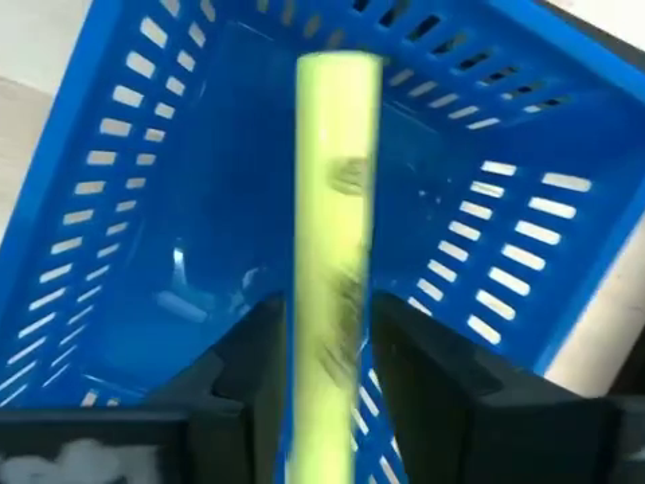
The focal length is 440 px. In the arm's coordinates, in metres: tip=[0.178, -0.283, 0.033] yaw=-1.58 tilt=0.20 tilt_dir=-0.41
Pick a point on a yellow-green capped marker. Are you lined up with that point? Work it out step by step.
Yellow-green capped marker: pixel (331, 202)
Going straight down, the gripper lands at: (337, 312)
Offset right in the image ≈ -0.003 m
Offset up in the image ≈ 0.028 m
Image right, in the arm's axes = (cos(yaw), sin(yaw)) = (cos(-1.58), sin(-1.58)) = (-0.009, -1.000)
Image up, in the arm's axes = (-sin(yaw), cos(yaw)) = (1.000, -0.009)
Move = offset right * image right + offset up * image up = -0.003 * (-0.009, -1.000) + 0.028 * (1.000, -0.009) = (0.028, 0.003) m
New position = tip + move = (0.178, -0.283) + (0.028, 0.003) = (0.206, -0.280) m
Distance to move = sqrt(0.028^2 + 0.003^2) = 0.028 m
Lined up (within 0.02 m)? 0.028 >= 0.02, so no
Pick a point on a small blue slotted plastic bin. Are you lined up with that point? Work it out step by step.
Small blue slotted plastic bin: pixel (151, 242)
Going straight down, the gripper lands at: (337, 312)
Offset right in the image ≈ -0.054 m
Offset up in the image ≈ 0.011 m
Image right, in the arm's axes = (cos(yaw), sin(yaw)) = (cos(-1.58), sin(-1.58)) = (-0.009, -1.000)
Image up, in the arm's axes = (-sin(yaw), cos(yaw)) = (1.000, -0.009)
Move = offset right * image right + offset up * image up = -0.054 * (-0.009, -1.000) + 0.011 * (1.000, -0.009) = (0.011, 0.054) m
New position = tip + move = (0.178, -0.283) + (0.011, 0.054) = (0.189, -0.229) m
Distance to move = sqrt(0.011^2 + 0.054^2) = 0.055 m
Lined up (within 0.02 m)? 0.055 >= 0.02, so no
